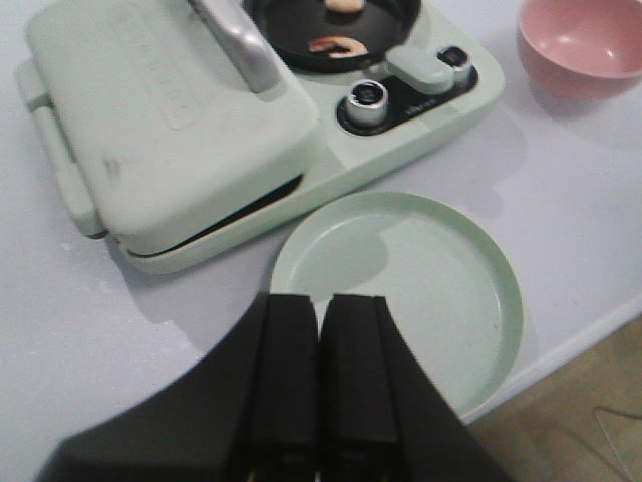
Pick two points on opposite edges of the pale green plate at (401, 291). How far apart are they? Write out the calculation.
Physical size ≈ 18.1 cm
Edge pixels: (310, 215), (518, 352)
Apparent size = √((518 - 310)² + (352 - 215)²) = 249 px
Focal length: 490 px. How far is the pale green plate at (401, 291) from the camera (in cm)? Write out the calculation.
Depth = focal length · physical size / apparent size = 490 · 18.1 / 249 = 35.6 cm
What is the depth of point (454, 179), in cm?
44.3
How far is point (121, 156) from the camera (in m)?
0.33
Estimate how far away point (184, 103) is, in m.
0.34
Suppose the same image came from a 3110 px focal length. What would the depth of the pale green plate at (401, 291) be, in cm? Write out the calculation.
Depth = focal length · physical size / apparent size = 3110 · 18.1 / 249 = 226.1 cm
